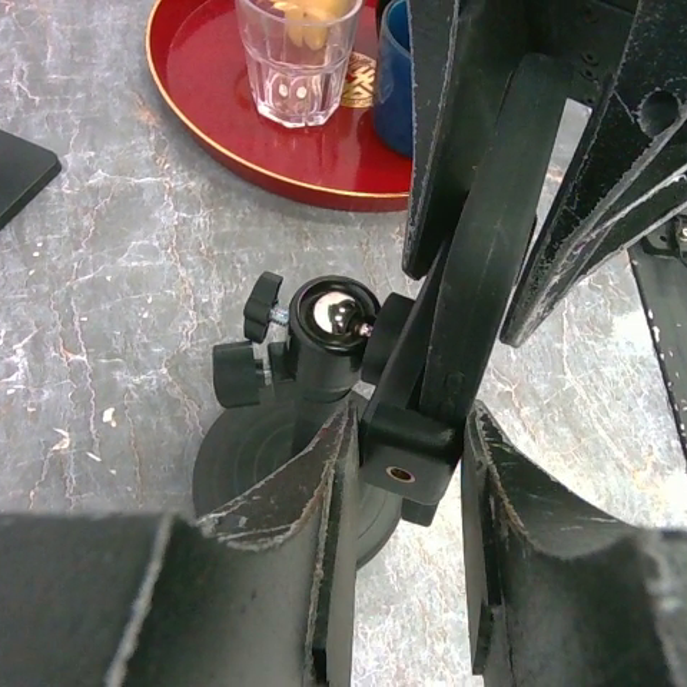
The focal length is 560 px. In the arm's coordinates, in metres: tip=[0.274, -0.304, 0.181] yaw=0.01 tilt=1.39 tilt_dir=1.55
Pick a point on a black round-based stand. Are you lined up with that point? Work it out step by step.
Black round-based stand: at (246, 444)
Going straight down, the gripper lands at: (415, 415)
Offset right in the picture ≈ -0.065 m
Offset up in the picture ≈ 0.042 m, after correcting for the viewing angle (in raw pixels, the point is below the landing spot)
Picture right, in the arm's axes = (cos(yaw), sin(yaw)) = (cos(0.01), sin(0.01)) = (1.000, 0.010)
Picture up, in the arm's axes = (-sin(yaw), cos(yaw)) = (-0.010, 1.000)
Move = offset right * picture right + offset up * picture up = -0.065 * (1.000, 0.010) + 0.042 * (-0.010, 1.000) = (-0.065, 0.041) m
New position = tip + move = (0.274, -0.304) + (-0.065, 0.041) = (0.209, -0.263) m
Length of the move = sqrt((-0.065)^2 + 0.041^2) = 0.077 m
Lined up (within 0.02 m)? 0.077 >= 0.02, so no
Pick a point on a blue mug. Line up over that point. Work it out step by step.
Blue mug: at (392, 110)
Going straight down, the gripper lands at: (415, 415)
Offset right in the picture ≈ 0.005 m, after correcting for the viewing angle (in raw pixels, the point is left of the landing spot)
Offset up in the picture ≈ 0.289 m
Picture right, in the arm's axes = (cos(yaw), sin(yaw)) = (cos(0.01), sin(0.01)) = (1.000, 0.010)
Picture up, in the arm's axes = (-sin(yaw), cos(yaw)) = (-0.010, 1.000)
Move = offset right * picture right + offset up * picture up = 0.005 * (1.000, 0.010) + 0.289 * (-0.010, 1.000) = (0.002, 0.289) m
New position = tip + move = (0.274, -0.304) + (0.002, 0.289) = (0.276, -0.015) m
Length of the move = sqrt(0.002^2 + 0.289^2) = 0.289 m
Lined up before the move (within 0.02 m)? 0.289 >= 0.02, so no
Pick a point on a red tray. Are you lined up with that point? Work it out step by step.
Red tray: at (335, 165)
Going straight down, the gripper lands at: (415, 415)
Offset right in the picture ≈ -0.033 m
Offset up in the picture ≈ 0.264 m
Picture right, in the arm's axes = (cos(yaw), sin(yaw)) = (cos(0.01), sin(0.01)) = (1.000, 0.010)
Picture up, in the arm's axes = (-sin(yaw), cos(yaw)) = (-0.010, 1.000)
Move = offset right * picture right + offset up * picture up = -0.033 * (1.000, 0.010) + 0.264 * (-0.010, 1.000) = (-0.036, 0.264) m
New position = tip + move = (0.274, -0.304) + (-0.036, 0.264) = (0.238, -0.040) m
Length of the move = sqrt((-0.036)^2 + 0.264^2) = 0.266 m
Lined up (within 0.02 m)? 0.266 >= 0.02, so no
